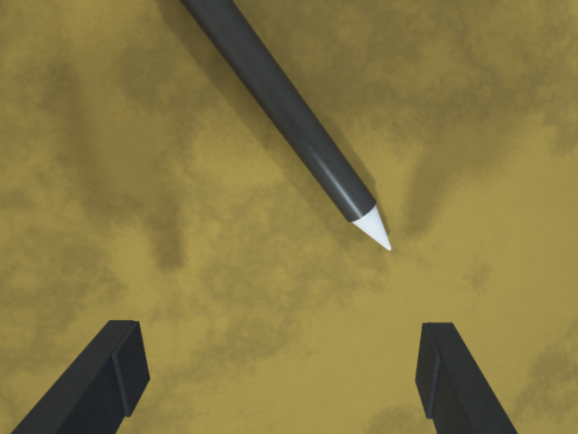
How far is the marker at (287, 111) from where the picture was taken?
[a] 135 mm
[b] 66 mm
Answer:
[a] 135 mm
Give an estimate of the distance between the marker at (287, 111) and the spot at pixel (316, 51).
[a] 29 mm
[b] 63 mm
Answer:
[a] 29 mm
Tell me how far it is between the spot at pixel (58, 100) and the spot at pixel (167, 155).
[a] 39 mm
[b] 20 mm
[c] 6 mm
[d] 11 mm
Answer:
[a] 39 mm
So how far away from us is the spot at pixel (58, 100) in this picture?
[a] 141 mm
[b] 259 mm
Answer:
[a] 141 mm
